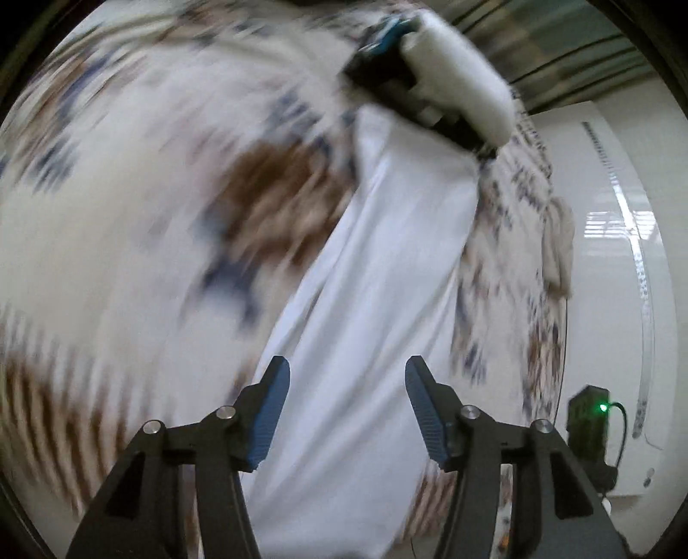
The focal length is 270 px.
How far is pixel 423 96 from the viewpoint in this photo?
0.31m

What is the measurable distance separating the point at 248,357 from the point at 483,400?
0.34 metres

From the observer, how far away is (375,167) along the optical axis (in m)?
0.28

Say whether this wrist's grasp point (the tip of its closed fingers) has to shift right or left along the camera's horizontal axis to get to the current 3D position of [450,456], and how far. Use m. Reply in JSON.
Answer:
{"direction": "right", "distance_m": 0.031}

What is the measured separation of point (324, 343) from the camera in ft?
0.74

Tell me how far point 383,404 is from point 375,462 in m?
0.07

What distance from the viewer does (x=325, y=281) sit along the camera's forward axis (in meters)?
0.23

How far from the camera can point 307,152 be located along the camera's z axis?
0.24 metres

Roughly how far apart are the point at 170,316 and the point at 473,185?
0.45 meters

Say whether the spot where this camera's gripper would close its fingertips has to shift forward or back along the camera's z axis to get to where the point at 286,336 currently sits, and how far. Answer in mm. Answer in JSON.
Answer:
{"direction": "forward", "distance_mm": 77}

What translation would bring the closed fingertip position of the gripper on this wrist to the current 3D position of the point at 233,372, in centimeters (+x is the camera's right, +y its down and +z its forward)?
(-8.4, 2.6, 5.2)

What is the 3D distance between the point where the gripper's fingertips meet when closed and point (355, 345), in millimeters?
111

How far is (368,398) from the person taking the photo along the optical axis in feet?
0.78

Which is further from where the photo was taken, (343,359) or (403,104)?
(403,104)

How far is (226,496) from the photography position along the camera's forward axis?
0.143 ft

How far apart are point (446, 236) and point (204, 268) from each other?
0.948 feet

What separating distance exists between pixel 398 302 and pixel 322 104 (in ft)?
0.83

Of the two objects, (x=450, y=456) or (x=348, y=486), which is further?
(x=348, y=486)

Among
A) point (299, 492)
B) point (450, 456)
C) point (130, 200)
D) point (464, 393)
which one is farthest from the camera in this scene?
point (464, 393)

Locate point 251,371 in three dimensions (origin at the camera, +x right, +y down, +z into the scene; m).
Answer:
(-0.072, 0.061, 0.189)

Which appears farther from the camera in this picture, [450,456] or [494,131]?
[494,131]

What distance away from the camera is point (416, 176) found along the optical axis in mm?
315

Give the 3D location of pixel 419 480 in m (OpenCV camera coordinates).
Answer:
(0.095, 0.237, 0.260)

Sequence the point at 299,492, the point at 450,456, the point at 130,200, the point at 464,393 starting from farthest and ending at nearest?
the point at 464,393
the point at 299,492
the point at 130,200
the point at 450,456

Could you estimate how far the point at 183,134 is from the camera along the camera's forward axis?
0.586 ft

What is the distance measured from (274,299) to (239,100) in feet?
0.70

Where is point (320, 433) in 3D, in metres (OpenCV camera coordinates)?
(-0.021, 0.125, 0.209)
